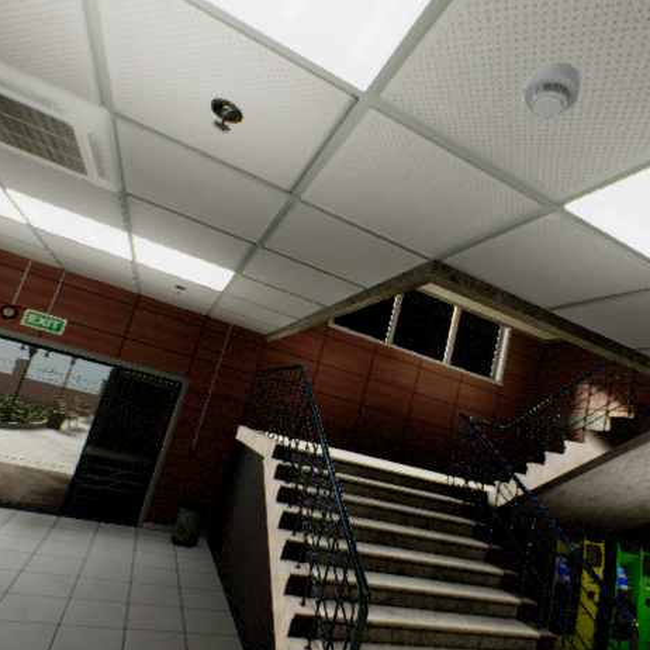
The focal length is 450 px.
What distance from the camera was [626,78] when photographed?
135 centimetres

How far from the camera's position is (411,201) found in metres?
2.37

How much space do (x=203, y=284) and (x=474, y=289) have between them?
3371mm

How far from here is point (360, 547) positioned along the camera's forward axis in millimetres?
4132

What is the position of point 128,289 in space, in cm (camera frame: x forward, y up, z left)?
(690, 50, 285)

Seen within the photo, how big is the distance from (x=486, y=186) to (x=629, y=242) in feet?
2.63

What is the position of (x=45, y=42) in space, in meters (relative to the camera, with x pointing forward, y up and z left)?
(2.03, 1.16, 1.15)

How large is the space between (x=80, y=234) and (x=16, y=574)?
334 centimetres

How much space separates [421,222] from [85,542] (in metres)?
5.65

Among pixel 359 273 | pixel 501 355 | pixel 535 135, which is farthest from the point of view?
pixel 501 355

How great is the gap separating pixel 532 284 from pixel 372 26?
2.02 m

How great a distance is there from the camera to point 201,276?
5037 mm

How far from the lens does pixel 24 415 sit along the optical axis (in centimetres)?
1885

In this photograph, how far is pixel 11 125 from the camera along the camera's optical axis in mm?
2731

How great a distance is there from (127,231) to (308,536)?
3243 mm

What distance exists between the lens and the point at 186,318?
23.8 feet

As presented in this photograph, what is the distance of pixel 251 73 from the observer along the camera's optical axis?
6.02 ft

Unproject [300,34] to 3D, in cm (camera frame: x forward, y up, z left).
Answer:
(158, 97, 7)

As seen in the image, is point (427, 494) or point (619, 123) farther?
point (427, 494)

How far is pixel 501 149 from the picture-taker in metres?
1.81

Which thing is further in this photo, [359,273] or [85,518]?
[85,518]

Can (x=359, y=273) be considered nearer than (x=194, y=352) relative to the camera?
Yes

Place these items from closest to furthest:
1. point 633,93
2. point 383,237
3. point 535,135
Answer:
point 633,93 < point 535,135 < point 383,237
